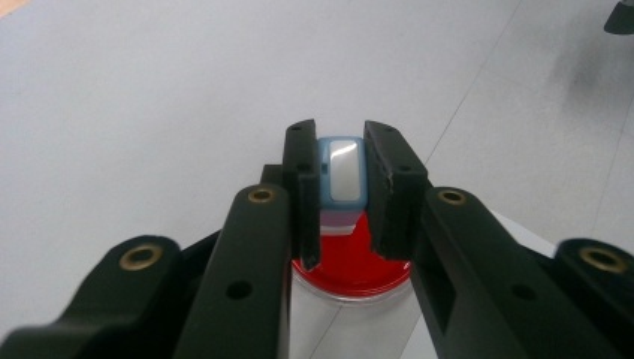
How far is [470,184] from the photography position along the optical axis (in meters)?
0.181

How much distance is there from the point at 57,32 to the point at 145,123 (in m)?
0.103

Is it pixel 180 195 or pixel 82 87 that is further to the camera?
pixel 82 87

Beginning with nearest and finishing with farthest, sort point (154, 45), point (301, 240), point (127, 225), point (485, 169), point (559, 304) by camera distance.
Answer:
point (559, 304) → point (301, 240) → point (127, 225) → point (485, 169) → point (154, 45)

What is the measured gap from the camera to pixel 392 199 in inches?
3.38

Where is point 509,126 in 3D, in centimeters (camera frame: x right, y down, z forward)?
(11.9, -3.3, 19.9)

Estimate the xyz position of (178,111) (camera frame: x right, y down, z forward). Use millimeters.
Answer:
(-83, -41, 194)

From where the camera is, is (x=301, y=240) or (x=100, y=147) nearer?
(x=301, y=240)

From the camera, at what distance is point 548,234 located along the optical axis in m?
0.170

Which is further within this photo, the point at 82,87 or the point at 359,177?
the point at 82,87

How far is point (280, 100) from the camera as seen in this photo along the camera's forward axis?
20.1cm

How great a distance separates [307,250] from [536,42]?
244 mm

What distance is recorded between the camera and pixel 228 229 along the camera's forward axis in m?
0.067

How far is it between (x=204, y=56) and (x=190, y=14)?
4.3cm

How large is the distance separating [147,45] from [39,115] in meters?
0.076

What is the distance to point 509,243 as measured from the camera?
0.209ft

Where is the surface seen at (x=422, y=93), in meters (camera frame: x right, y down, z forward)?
(0.067, -0.055, 0.208)

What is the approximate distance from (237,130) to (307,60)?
70 mm

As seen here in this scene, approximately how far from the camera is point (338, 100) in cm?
20.2

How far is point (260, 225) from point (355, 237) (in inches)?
3.56

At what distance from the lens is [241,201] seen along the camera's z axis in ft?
0.253

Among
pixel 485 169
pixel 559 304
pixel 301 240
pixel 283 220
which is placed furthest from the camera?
pixel 485 169

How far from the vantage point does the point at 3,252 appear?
0.508ft
